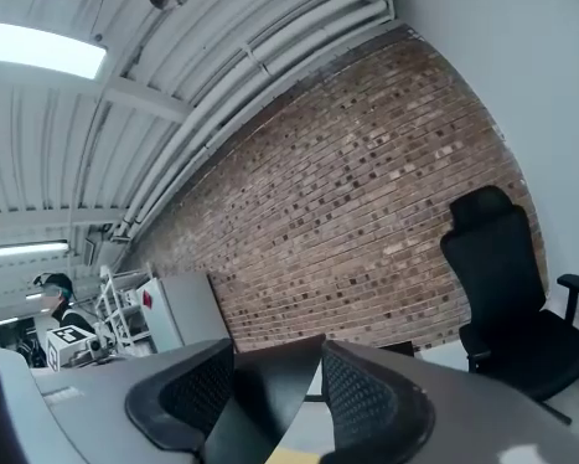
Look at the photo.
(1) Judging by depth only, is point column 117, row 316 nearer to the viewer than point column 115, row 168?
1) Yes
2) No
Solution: 2)
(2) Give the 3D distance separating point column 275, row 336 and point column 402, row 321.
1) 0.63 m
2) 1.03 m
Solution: 2)
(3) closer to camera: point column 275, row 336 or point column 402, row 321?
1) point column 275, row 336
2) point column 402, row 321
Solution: 2)
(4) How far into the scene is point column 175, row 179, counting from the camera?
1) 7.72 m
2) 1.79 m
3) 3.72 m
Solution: 2)
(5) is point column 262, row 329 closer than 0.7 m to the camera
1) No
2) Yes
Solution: 1)
